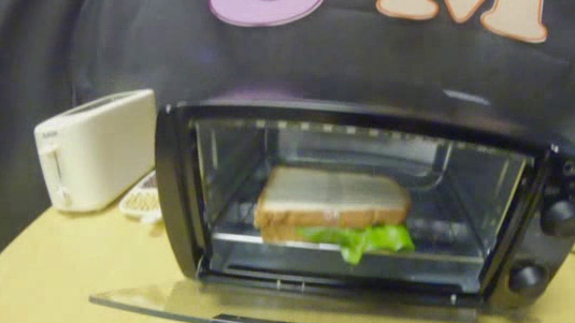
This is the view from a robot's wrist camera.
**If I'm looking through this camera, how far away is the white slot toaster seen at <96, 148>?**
About 44.1 centimeters

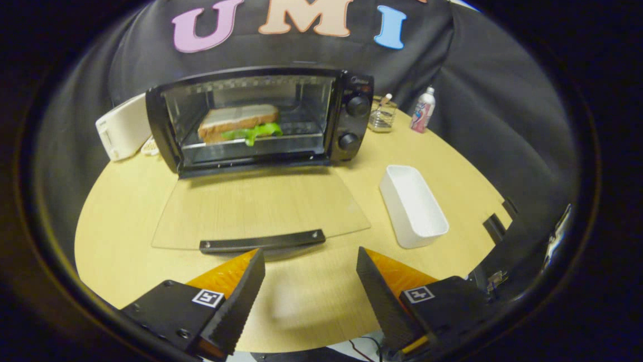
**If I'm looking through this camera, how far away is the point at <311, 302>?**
About 16.1 centimeters

